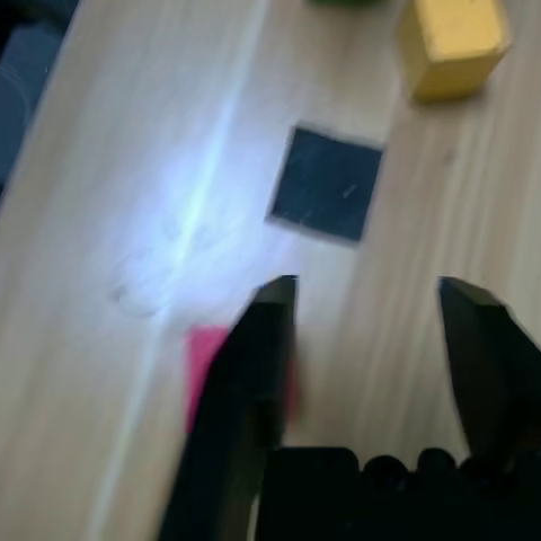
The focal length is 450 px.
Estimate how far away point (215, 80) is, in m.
0.22
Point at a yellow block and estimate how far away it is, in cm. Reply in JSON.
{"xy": [452, 40], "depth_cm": 19.6}
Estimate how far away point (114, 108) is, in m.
0.21
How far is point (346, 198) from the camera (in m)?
0.22
